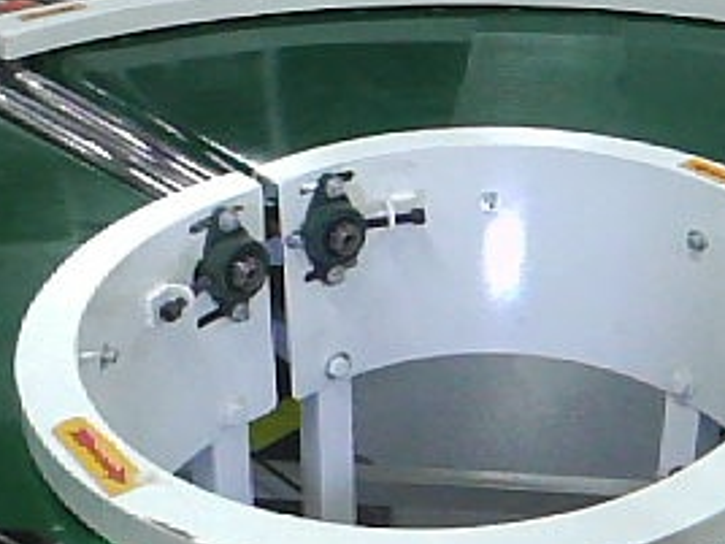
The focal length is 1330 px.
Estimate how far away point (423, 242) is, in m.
1.267
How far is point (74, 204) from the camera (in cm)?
119.7
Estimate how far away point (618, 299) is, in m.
1.259
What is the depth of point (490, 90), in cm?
148.6
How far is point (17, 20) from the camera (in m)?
1.599
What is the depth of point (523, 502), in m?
1.810
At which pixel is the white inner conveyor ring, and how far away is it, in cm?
(160, 345), 109.2 cm
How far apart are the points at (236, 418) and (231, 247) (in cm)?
17.9
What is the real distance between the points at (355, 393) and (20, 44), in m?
0.603
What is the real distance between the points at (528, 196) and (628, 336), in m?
0.166
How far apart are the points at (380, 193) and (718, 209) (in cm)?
30.6
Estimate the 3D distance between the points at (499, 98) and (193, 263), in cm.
47.7
